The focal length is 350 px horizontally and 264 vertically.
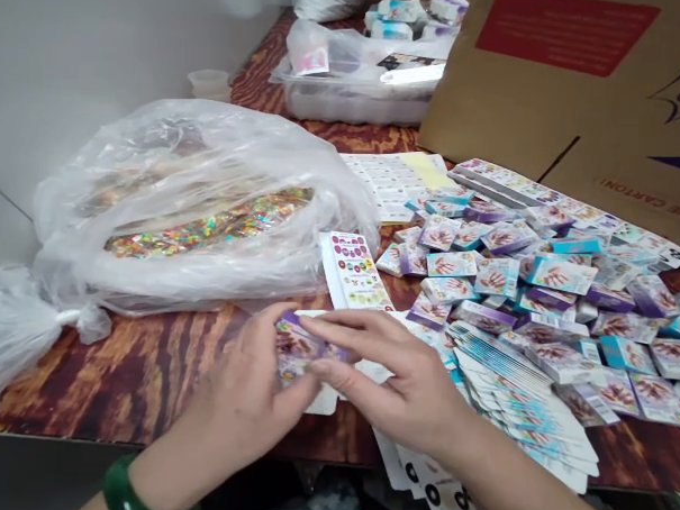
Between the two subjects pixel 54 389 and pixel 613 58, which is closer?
pixel 54 389

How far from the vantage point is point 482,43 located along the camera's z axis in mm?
550

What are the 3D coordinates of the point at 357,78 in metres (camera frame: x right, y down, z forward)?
(0.037, -0.516, 0.750)

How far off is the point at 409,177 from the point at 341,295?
35.7cm

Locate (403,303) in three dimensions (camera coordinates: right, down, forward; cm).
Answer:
(8.1, 8.3, 48.2)

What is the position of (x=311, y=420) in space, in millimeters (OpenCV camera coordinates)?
(-30, 212, 359)

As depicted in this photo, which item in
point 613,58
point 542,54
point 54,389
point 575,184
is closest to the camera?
point 54,389

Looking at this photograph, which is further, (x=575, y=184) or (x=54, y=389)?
(x=575, y=184)

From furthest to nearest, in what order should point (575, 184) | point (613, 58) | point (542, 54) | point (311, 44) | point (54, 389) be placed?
point (311, 44) > point (575, 184) > point (542, 54) > point (613, 58) > point (54, 389)

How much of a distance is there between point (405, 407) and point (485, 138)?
0.630 metres

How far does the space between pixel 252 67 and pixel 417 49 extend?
56.5cm

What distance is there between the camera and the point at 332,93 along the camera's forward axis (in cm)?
76.9

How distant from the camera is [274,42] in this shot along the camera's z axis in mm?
1289

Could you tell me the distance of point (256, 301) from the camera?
456 millimetres

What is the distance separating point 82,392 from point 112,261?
7.22 inches

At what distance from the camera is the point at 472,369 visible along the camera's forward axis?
1.249 feet

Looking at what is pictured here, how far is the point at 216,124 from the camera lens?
0.429 m

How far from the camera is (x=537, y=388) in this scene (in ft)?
1.251

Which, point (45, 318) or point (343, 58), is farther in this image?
point (343, 58)

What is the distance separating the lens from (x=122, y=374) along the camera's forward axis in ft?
1.226

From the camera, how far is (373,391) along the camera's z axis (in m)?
0.221

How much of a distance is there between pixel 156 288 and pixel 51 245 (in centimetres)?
14.1

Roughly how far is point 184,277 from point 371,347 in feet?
0.857
